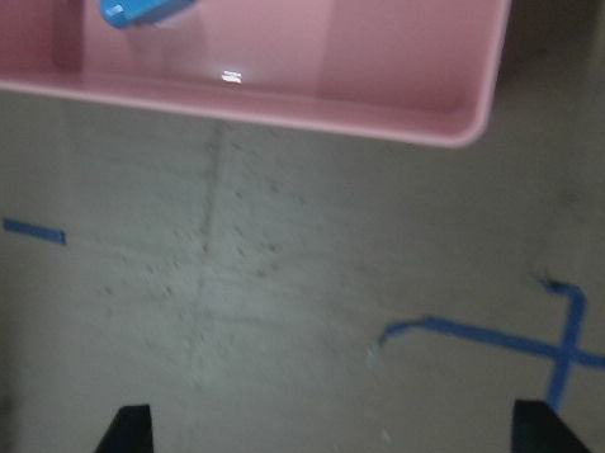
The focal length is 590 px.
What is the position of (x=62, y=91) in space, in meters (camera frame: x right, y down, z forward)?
(-0.134, -0.075, 0.322)

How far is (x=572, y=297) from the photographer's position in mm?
376

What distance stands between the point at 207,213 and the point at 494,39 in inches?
9.46

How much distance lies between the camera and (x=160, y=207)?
1.441 ft

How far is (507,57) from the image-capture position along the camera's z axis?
35.5cm

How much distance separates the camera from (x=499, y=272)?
385 mm

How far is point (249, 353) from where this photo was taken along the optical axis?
0.445 m

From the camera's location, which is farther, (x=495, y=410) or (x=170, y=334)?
(x=170, y=334)

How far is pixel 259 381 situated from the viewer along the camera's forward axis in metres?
0.448

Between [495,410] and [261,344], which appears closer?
[495,410]

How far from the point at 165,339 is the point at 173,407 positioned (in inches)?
2.27

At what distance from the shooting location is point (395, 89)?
14.66 inches

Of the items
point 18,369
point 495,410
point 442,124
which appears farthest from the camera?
point 18,369

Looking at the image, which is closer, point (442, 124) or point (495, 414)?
point (442, 124)

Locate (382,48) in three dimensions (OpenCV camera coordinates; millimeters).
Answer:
(50, -112, 369)

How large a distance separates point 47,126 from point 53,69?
0.046 m

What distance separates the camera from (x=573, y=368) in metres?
0.385

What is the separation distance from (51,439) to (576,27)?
1.683ft

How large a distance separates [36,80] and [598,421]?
1.353 feet

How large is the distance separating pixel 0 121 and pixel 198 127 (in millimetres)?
173

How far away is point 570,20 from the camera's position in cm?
34.2

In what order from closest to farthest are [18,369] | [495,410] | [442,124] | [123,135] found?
[442,124] < [495,410] < [123,135] < [18,369]

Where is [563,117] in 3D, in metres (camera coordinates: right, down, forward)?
(0.156, -0.065, 0.354)
